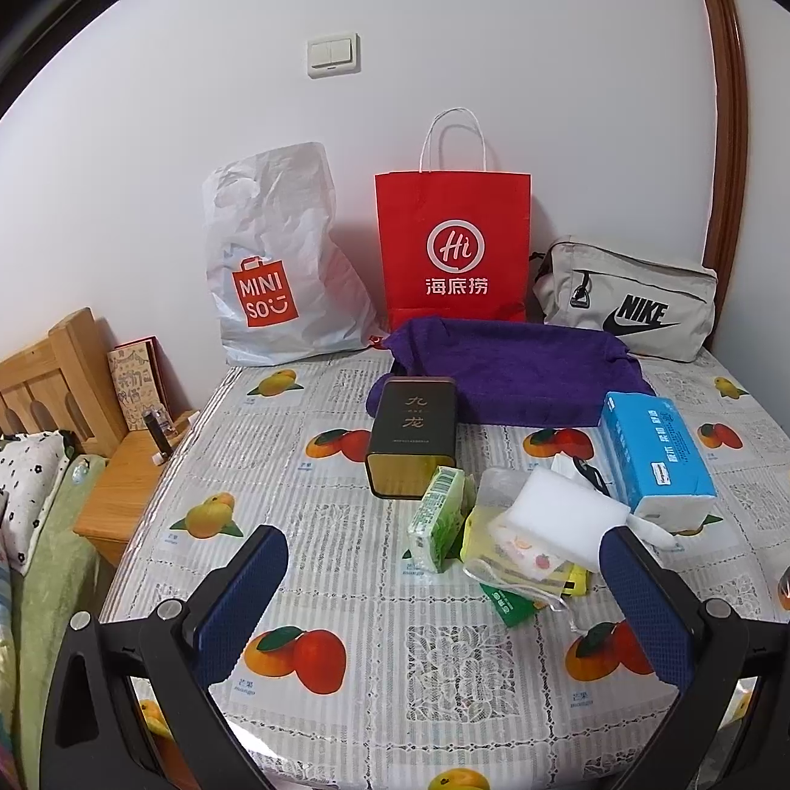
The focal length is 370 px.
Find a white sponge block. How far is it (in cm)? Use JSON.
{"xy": [564, 507], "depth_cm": 25.2}
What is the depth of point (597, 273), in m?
0.548
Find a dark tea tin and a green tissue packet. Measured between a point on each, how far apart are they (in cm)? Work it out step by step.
Dark tea tin: at (412, 435), depth ≈ 33.3 cm
Green tissue packet: at (439, 517), depth ≈ 27.1 cm
Difference across the image ≈ 6.4 cm
Depth difference = 33.3 - 27.1 = 6.2 cm
Straight-line distance = √(difference across the image² + depth difference²) = √(6.4² + 6.2²) = 8.9 cm
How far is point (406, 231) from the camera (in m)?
0.503
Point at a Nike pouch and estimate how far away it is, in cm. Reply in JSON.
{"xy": [626, 303], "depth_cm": 54.5}
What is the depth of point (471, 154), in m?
0.527
